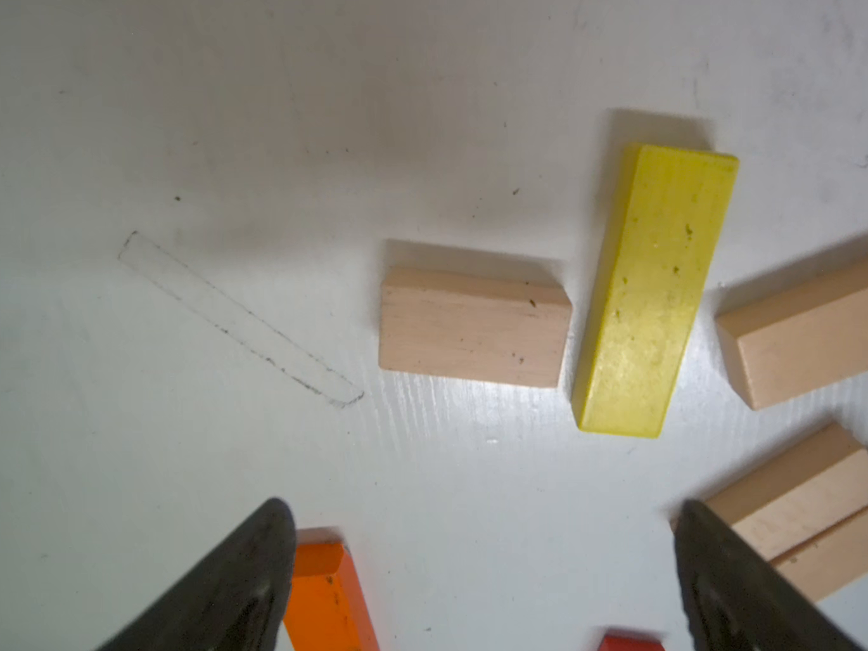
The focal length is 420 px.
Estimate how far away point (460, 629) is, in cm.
19.6
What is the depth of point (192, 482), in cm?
16.8
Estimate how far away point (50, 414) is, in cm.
15.7
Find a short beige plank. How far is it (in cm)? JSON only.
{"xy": [476, 329], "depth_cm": 13.2}
